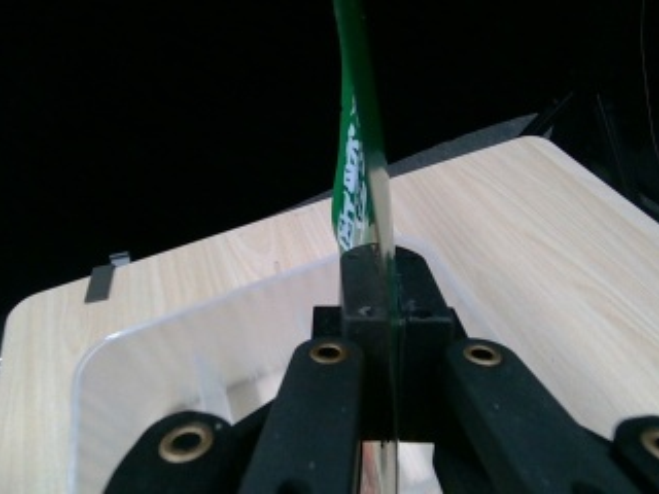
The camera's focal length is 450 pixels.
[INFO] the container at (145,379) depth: 310mm
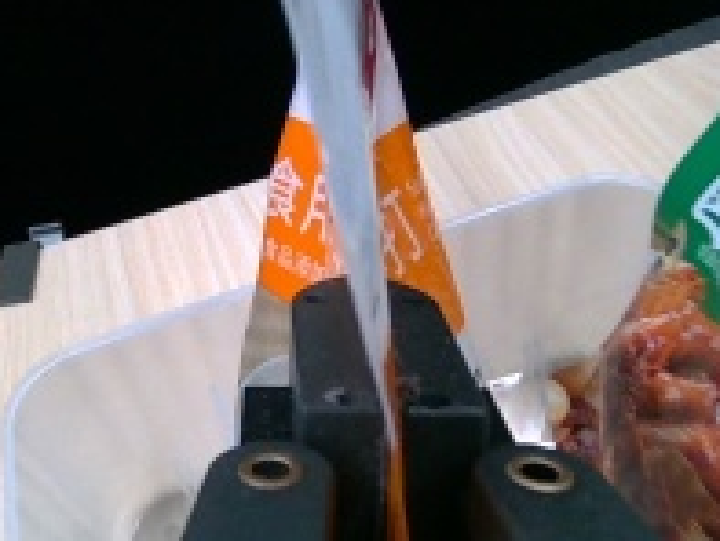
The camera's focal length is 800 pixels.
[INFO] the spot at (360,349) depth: 89mm
